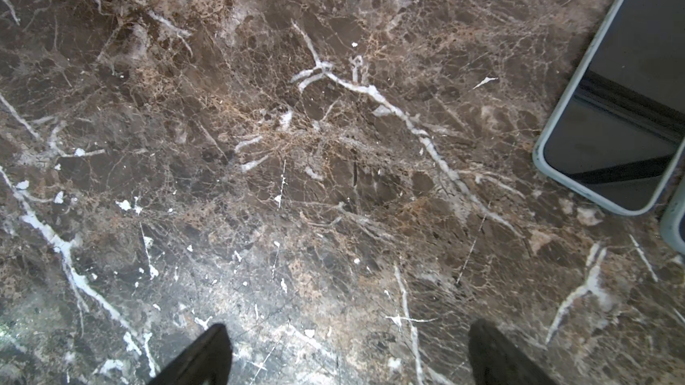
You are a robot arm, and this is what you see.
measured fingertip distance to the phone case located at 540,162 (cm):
17
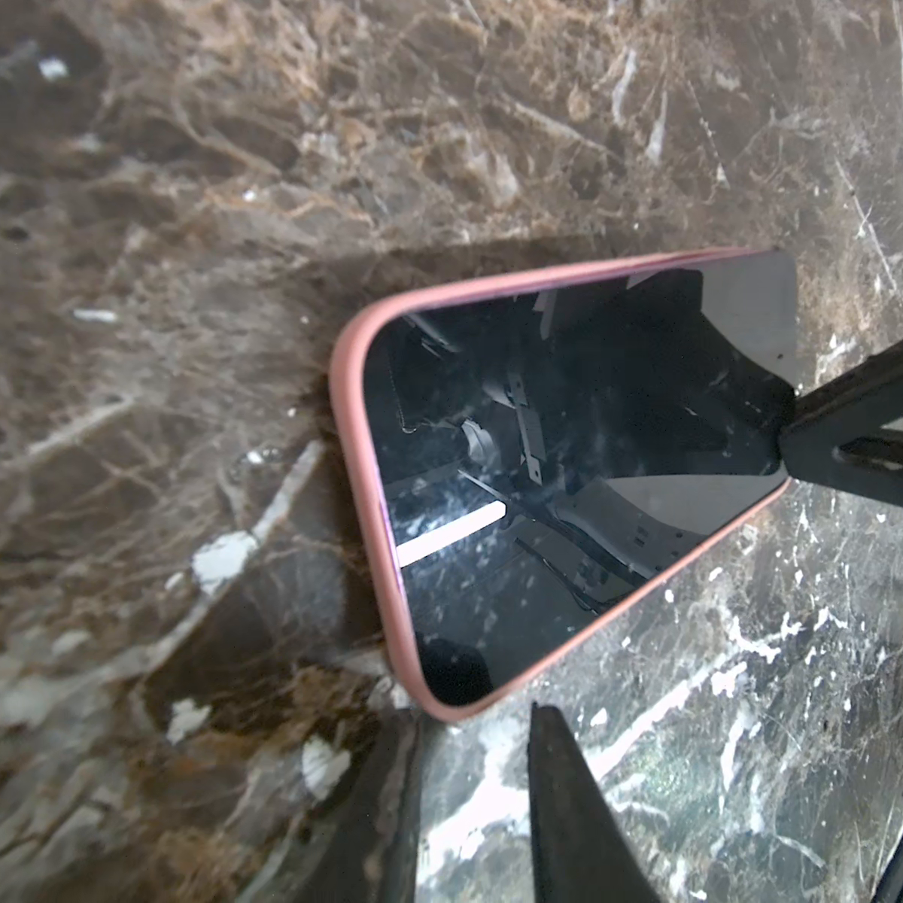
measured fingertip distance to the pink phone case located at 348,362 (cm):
7
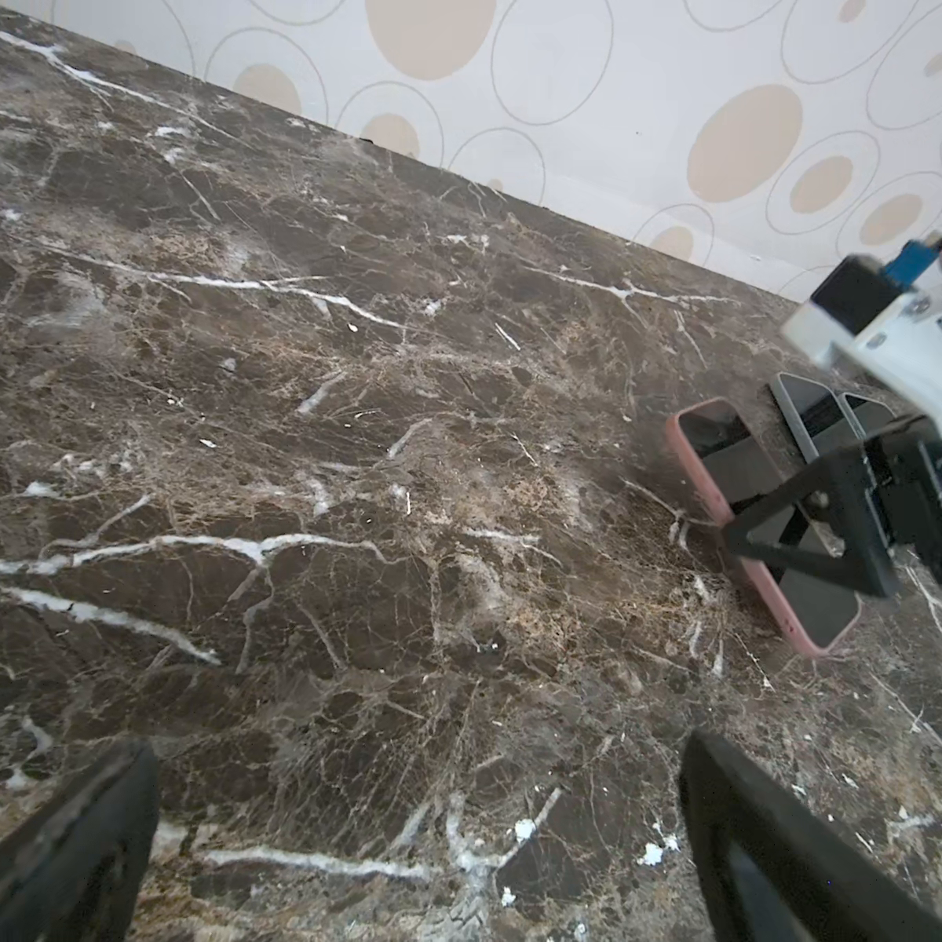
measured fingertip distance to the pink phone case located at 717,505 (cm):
31
